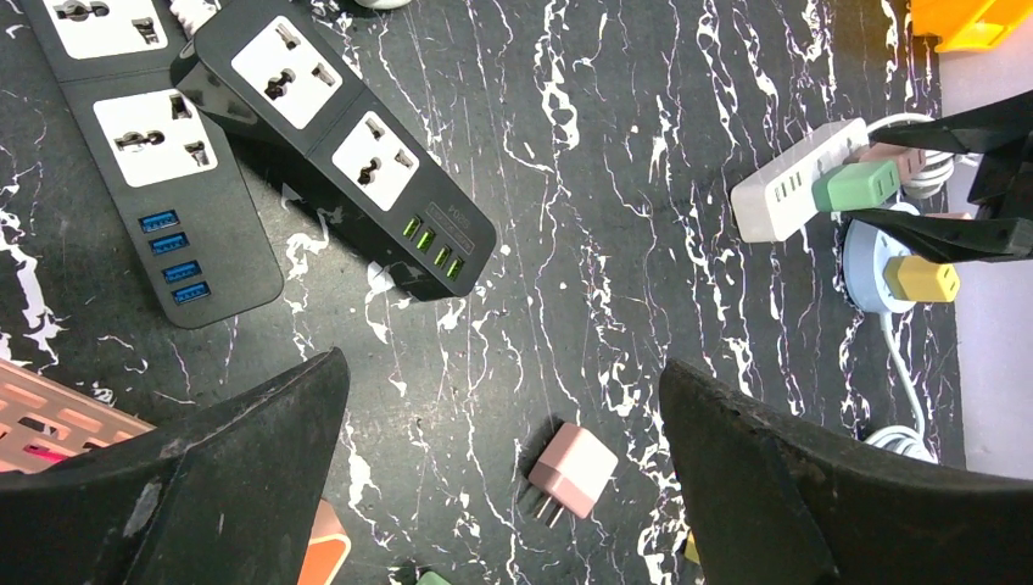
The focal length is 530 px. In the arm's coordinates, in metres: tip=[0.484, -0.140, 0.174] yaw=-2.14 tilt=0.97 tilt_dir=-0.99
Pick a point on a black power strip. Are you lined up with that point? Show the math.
Black power strip: pixel (260, 72)
Spot straight below the gripper: (356, 323)
Gap right in the picture ≈ -0.052 m
Gap up in the picture ≈ 0.105 m
Picture right, in the arm's axes = (cos(yaw), sin(yaw)) = (cos(-2.14), sin(-2.14)) = (-0.539, -0.842)
Picture up, in the arm's axes = (-sin(yaw), cos(yaw)) = (0.842, -0.539)
Move = gap right × picture right + gap up × picture up = -0.052 × (-0.539, -0.842) + 0.105 × (0.842, -0.539) = (0.116, -0.013) m
Target = tip + move = (0.484, -0.140) + (0.116, -0.013) = (0.600, -0.153) m
Length of the move = √(0.116² + (-0.013)²) = 0.117 m
Lined up (within 0.02 m)? 0.117 ≥ 0.02, so no
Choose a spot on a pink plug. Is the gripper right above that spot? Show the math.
Pink plug: pixel (575, 463)
Spot straight below the gripper: (356, 323)
Gap right in the picture ≈ 0.128 m
Gap up in the picture ≈ -0.090 m
Picture right, in the arm's axes = (cos(yaw), sin(yaw)) = (cos(-2.14), sin(-2.14)) = (-0.539, -0.842)
Picture up, in the arm's axes = (-sin(yaw), cos(yaw)) = (0.842, -0.539)
Move = gap right × picture right + gap up × picture up = 0.128 × (-0.539, -0.842) + (-0.090) × (0.842, -0.539) = (-0.145, -0.059) m
Target = tip + move = (0.484, -0.140) + (-0.145, -0.059) = (0.339, -0.199) m
Length of the move = √((-0.145)² + (-0.059)²) = 0.157 m
Lined up (within 0.02 m)? 0.157 ≥ 0.02, so no
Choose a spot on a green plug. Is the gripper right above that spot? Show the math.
Green plug: pixel (859, 185)
Spot straight below the gripper: (356, 323)
Gap right in the picture ≈ 0.357 m
Gap up in the picture ≈ 0.095 m
Picture right, in the arm's axes = (cos(yaw), sin(yaw)) = (cos(-2.14), sin(-2.14)) = (-0.539, -0.842)
Picture up, in the arm's axes = (-sin(yaw), cos(yaw)) = (0.842, -0.539)
Move = gap right × picture right + gap up × picture up = 0.357 × (-0.539, -0.842) + 0.095 × (0.842, -0.539) = (-0.112, -0.352) m
Target = tip + move = (0.484, -0.140) + (-0.112, -0.352) = (0.372, -0.492) m
Length of the move = √((-0.112)² + (-0.352)²) = 0.369 m
Lined up (within 0.02 m)? 0.369 ≥ 0.02, so no
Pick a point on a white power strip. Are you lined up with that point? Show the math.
White power strip: pixel (772, 198)
Spot straight below the gripper: (356, 323)
Gap right in the picture ≈ 0.306 m
Gap up in the picture ≈ 0.086 m
Picture right, in the arm's axes = (cos(yaw), sin(yaw)) = (cos(-2.14), sin(-2.14)) = (-0.539, -0.842)
Picture up, in the arm's axes = (-sin(yaw), cos(yaw)) = (0.842, -0.539)
Move = gap right × picture right + gap up × picture up = 0.306 × (-0.539, -0.842) + 0.086 × (0.842, -0.539) = (-0.093, -0.304) m
Target = tip + move = (0.484, -0.140) + (-0.093, -0.304) = (0.391, -0.444) m
Length of the move = √((-0.093)² + (-0.304)²) = 0.318 m
Lined up (within 0.02 m)? 0.318 ≥ 0.02, so no
